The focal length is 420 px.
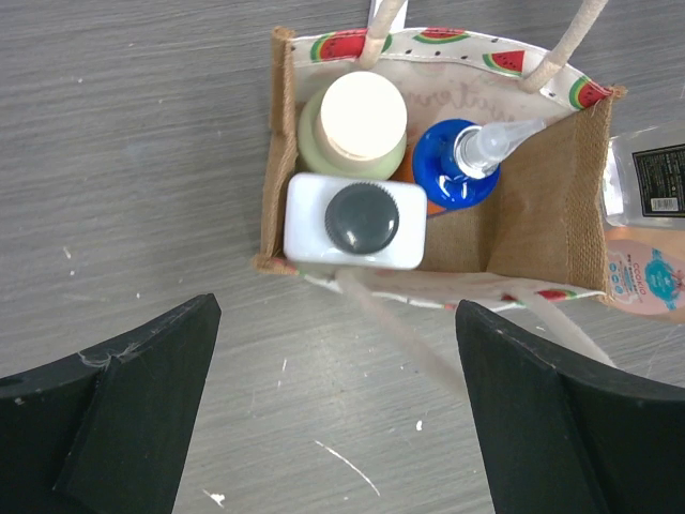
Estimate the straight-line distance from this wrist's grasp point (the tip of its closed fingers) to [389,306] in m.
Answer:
0.244

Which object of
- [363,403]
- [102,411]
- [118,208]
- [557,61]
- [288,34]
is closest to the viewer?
[102,411]

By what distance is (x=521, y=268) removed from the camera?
0.328 m

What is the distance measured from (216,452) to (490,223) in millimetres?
323

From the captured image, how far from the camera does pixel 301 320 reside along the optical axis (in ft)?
1.232

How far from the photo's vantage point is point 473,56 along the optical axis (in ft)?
0.859

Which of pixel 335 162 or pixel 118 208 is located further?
pixel 118 208

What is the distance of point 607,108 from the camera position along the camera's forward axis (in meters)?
0.254

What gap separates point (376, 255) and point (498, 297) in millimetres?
92

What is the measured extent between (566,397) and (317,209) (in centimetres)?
15.5

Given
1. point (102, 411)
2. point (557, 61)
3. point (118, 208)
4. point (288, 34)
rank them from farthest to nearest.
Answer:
point (118, 208), point (557, 61), point (288, 34), point (102, 411)

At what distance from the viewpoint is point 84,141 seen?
0.351m

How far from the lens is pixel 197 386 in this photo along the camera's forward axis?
0.131 meters

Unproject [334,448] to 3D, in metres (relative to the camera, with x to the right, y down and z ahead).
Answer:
(-0.007, 0.172, 0.379)

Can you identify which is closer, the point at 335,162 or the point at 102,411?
the point at 102,411

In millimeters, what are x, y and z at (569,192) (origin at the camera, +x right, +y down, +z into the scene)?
(151, -44, 277)

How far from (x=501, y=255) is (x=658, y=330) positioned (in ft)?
0.716

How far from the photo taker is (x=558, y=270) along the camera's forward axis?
0.287m

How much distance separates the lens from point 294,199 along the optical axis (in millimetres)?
214

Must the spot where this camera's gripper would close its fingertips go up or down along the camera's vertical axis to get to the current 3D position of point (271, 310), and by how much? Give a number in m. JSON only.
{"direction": "down", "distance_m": 0.028}

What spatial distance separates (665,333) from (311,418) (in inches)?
14.64

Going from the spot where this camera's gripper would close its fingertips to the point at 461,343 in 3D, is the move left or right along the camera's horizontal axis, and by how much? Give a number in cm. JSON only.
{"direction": "right", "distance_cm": 4.3}

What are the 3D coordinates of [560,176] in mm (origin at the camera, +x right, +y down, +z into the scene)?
(151, -57, 289)

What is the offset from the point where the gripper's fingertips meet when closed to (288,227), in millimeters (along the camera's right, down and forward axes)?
(-25, -33, 65)

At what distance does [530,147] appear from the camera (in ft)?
1.089

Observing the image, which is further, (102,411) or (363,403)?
(363,403)

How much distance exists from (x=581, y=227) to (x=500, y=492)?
0.208 metres
